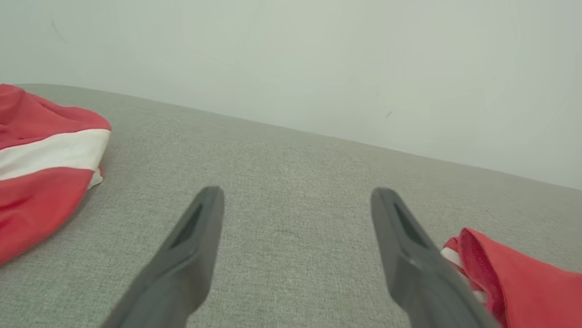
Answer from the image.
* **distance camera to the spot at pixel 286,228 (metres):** 0.29
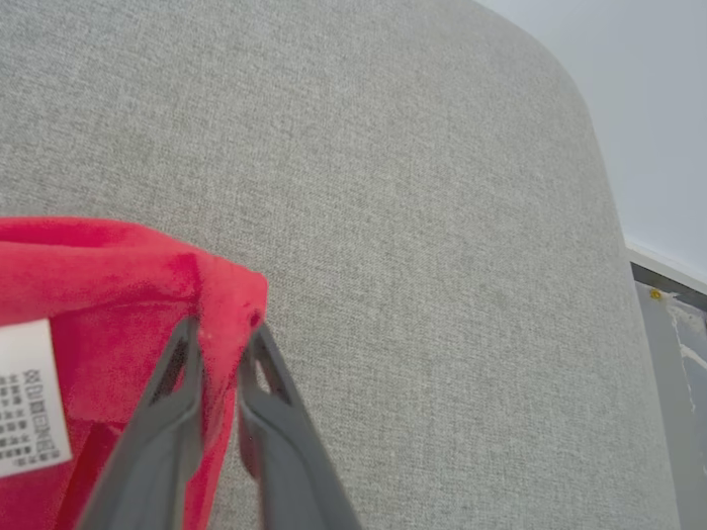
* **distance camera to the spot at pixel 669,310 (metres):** 1.03
